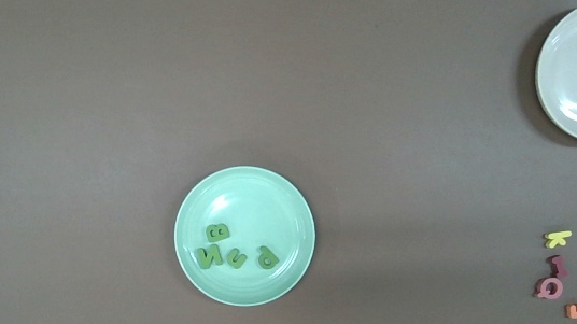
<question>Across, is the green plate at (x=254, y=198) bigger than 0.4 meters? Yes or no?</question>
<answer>No.</answer>
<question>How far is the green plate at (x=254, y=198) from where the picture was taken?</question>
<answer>0.613 meters.</answer>
